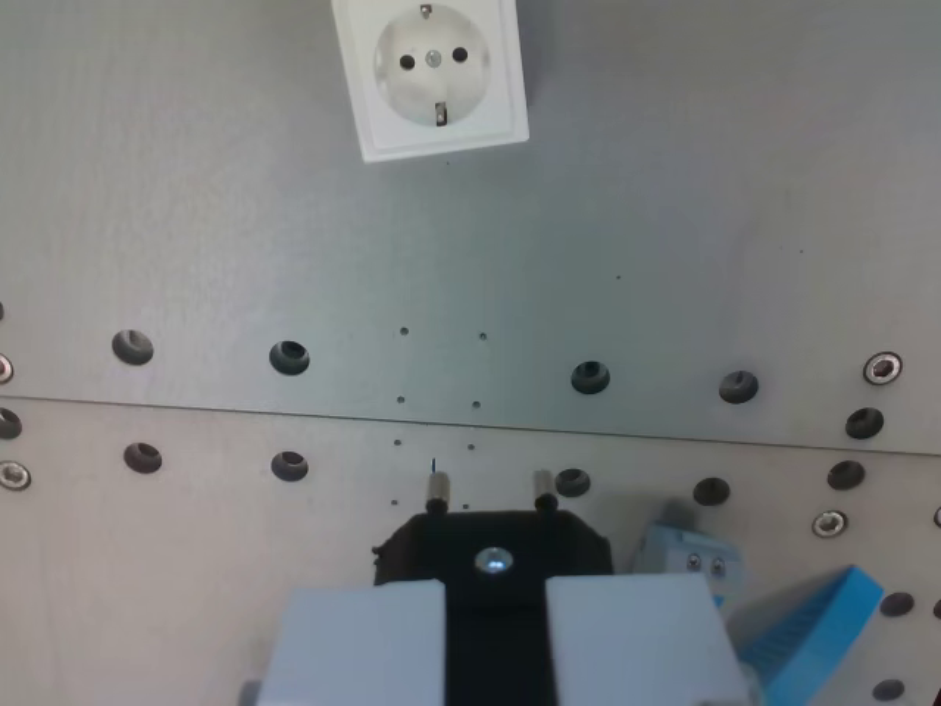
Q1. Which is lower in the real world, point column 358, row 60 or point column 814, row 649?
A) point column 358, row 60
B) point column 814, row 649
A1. B

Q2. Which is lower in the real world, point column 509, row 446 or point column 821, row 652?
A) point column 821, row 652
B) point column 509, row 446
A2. B

